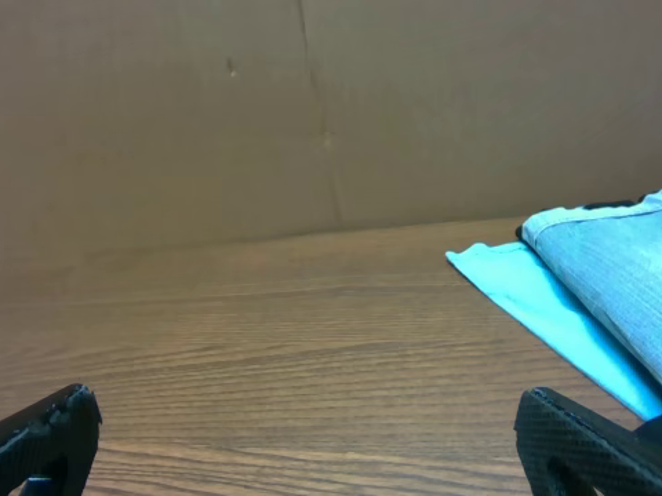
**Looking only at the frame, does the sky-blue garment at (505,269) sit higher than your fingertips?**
Yes.

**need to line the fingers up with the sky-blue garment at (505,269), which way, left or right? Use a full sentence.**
Horizontally, the sky-blue garment at (505,269) is offset from the gripper to the right.

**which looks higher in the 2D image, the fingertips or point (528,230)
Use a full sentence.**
Point (528,230) is higher in the 2D image.

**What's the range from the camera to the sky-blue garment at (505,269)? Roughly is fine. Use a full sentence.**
By my estimate, the sky-blue garment at (505,269) is 466 millimeters from the camera.

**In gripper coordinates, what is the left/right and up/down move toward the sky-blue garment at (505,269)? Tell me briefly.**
The gripper should go 205 millimeters right and 144 millimeters down.

